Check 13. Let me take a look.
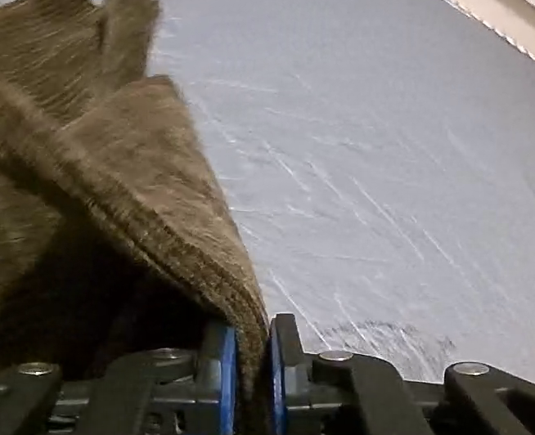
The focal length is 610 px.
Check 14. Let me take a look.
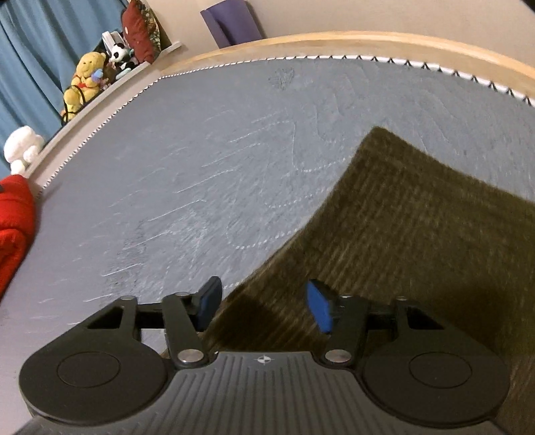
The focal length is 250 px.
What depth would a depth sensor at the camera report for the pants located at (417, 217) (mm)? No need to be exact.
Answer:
approx. 132 mm
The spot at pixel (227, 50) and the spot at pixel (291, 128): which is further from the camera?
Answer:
the spot at pixel (227, 50)
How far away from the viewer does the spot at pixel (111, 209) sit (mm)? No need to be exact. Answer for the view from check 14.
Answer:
approx. 361 mm
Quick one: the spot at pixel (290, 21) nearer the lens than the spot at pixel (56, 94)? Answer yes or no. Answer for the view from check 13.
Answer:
no
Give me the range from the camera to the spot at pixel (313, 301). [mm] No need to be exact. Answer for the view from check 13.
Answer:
approx. 379 mm
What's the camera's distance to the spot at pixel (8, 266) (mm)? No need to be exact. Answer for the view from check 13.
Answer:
approx. 243 mm
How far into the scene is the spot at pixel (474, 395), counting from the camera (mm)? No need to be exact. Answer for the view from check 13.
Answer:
approx. 83 mm
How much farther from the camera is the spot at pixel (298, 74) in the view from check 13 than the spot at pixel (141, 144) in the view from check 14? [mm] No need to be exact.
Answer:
114 mm
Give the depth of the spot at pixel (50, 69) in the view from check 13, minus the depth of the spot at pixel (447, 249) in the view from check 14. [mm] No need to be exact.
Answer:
265 mm
